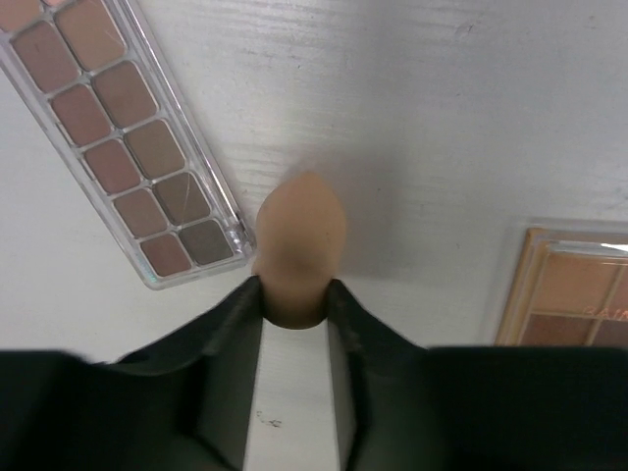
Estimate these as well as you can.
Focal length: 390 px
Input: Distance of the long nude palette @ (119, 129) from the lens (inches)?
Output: Roughly 6 in from the viewpoint.
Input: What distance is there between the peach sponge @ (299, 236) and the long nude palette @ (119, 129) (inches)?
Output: It's about 3 in.
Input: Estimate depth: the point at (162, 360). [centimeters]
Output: It's 7 cm away.
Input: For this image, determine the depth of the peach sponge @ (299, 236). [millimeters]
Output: Roughly 125 mm from the viewpoint.
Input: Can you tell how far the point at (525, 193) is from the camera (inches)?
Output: I'd say 5 in.
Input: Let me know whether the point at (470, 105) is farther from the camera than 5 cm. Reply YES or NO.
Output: YES
